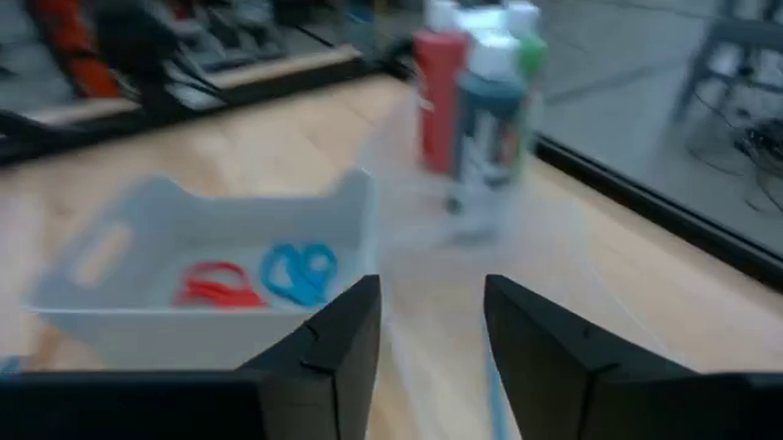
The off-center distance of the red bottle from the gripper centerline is 3.3 cm to the right.
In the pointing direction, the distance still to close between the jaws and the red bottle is 29.6 cm.
